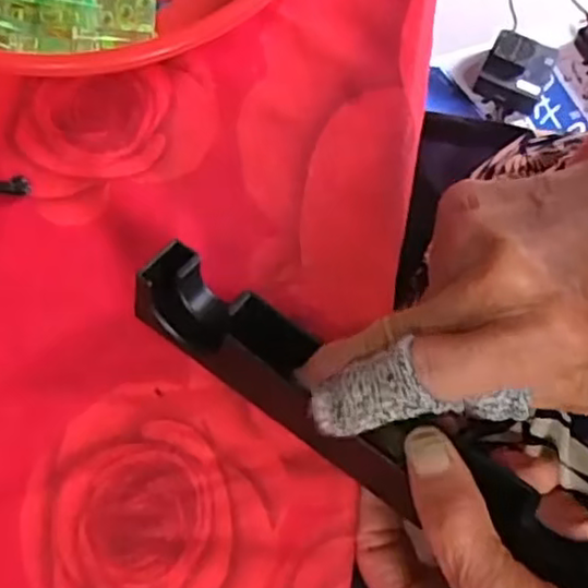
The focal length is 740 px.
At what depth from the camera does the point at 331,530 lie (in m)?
0.279

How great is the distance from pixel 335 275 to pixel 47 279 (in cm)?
12.3

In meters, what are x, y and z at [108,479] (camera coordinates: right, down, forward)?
(-0.070, 0.069, 0.289)

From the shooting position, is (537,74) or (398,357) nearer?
(398,357)

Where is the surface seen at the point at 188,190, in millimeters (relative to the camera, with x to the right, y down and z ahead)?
(-48, -47, 332)

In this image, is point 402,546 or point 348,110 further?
point 348,110

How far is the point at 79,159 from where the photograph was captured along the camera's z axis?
0.339 m

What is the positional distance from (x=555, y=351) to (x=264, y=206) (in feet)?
0.514

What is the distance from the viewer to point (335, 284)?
31.8 cm

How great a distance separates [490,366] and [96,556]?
6.32 inches

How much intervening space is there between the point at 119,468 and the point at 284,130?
16.4cm

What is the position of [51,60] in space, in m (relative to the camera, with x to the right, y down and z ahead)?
(-0.108, -0.104, 0.322)

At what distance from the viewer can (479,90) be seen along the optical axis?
0.828 m

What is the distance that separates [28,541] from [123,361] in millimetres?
73

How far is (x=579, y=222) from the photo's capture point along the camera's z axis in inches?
9.12

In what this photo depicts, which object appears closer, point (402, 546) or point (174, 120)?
point (402, 546)

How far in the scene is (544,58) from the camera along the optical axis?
823 mm

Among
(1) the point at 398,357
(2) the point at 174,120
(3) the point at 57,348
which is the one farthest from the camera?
(2) the point at 174,120

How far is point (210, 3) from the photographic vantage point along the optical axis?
1.218ft

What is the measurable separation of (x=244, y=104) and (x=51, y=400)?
159 mm

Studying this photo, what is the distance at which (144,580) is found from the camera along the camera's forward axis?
0.909ft

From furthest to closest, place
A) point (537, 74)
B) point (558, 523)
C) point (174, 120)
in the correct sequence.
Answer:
point (537, 74)
point (174, 120)
point (558, 523)

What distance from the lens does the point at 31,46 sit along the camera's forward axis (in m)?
0.336
